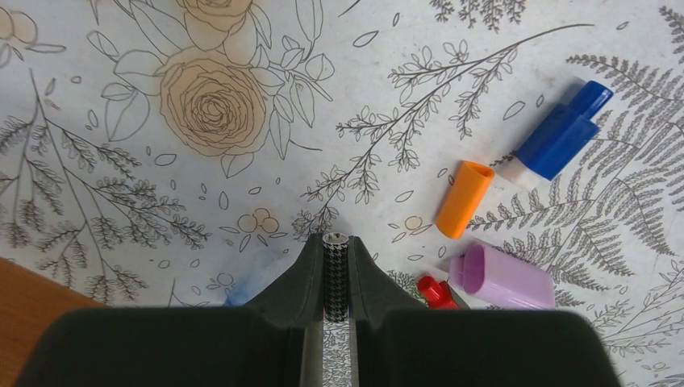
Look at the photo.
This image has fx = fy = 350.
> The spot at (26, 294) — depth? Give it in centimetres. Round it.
It's roughly 16cm from the lens.
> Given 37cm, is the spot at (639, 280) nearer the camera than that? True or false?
true
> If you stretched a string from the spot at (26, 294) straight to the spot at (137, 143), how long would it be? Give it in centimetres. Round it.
roughly 10cm
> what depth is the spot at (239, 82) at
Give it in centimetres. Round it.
Roughly 12cm.
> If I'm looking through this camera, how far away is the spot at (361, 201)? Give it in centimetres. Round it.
It's about 15cm away.
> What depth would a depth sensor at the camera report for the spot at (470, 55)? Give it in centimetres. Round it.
The depth is 12cm.
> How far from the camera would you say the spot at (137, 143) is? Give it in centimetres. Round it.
Close to 13cm.
